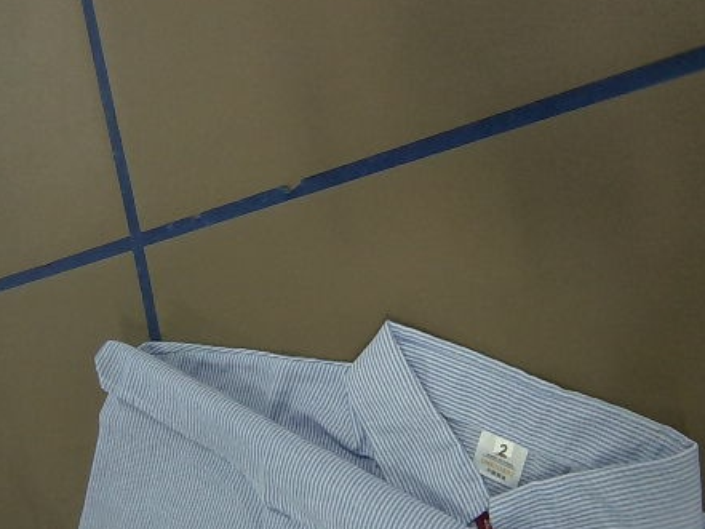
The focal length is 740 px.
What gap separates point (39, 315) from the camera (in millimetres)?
541

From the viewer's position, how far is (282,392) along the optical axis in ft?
1.433

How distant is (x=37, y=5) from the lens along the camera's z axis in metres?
0.532

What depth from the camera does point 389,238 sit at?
40.8 centimetres

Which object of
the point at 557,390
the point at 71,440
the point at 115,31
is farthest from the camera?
the point at 71,440

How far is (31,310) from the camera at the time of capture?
54.5 cm

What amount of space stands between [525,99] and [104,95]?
0.944ft

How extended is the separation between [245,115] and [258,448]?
7.79 inches

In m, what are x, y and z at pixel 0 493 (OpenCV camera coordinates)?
(-0.278, 0.181, 0.569)

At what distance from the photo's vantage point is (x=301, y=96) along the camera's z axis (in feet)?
1.413

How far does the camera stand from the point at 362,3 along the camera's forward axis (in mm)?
412

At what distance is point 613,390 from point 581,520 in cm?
6.4

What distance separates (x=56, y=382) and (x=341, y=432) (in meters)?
0.241

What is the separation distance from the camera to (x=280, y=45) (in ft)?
1.431

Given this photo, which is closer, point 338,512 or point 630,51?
point 630,51

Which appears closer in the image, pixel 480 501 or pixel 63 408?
pixel 480 501

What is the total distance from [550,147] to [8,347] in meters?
0.425

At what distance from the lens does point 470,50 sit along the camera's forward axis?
38.6cm

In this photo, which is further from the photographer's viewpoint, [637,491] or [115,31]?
[115,31]

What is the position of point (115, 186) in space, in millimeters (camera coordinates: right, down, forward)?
(-161, -53, 501)

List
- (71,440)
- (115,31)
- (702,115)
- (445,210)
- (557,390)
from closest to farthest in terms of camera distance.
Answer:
1. (702,115)
2. (557,390)
3. (445,210)
4. (115,31)
5. (71,440)

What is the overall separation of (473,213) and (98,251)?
0.272 metres

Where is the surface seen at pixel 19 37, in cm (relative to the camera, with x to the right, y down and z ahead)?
(-24.4, -16.7, 54.1)
